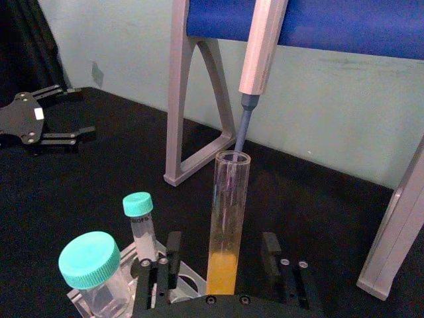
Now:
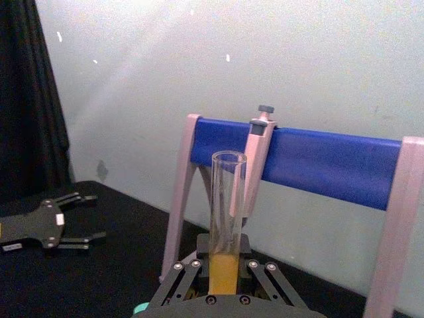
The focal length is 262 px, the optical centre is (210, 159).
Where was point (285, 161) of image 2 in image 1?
[313, 13]
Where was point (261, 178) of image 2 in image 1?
[277, 43]
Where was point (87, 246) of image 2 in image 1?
[73, 141]
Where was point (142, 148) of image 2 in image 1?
[135, 39]
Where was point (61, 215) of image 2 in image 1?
[40, 109]
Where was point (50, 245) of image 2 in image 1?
[30, 141]
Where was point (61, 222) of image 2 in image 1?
[40, 117]
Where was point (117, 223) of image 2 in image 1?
[118, 126]
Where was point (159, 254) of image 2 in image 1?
[164, 154]
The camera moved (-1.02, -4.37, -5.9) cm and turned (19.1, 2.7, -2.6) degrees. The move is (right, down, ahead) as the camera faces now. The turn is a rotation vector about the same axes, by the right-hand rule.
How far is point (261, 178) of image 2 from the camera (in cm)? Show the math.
In image 1: (277, 43)
Lens distortion: small
With the camera's turn undone = (277, 43) rotated by (-19.1, -2.7, 2.6) degrees = (262, 140)
Parallax in y = 140 - 178 = -38 px
Pixels from centre = 140 - 159 = -19 px
Depth = (focal length * move down - pixels from centre * move ahead) / parallax = (262 * (-4.37) - (-19) * (-5.9)) / (-38) = (-1144.94 - 112.1) / (-38) = -1257.04 / (-38) = 33.1 cm
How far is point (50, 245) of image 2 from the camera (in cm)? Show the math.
In image 1: (30, 141)
Lens distortion: small
With the camera's turn undone = (30, 141) rotated by (-19.1, -2.7, 2.6) degrees = (5, 222)
Parallax in x = 5 - 50 = -45 px
Pixels from centre = 5 - 210 = -205 px
Depth = (focal length * move right - pixels from centre * move ahead) / parallax = (262 * (-1.02) - (-205) * (-5.9)) / (-45) = (-267.24 - 1209.5) / (-45) = -1476.74 / (-45) = 32.8 cm
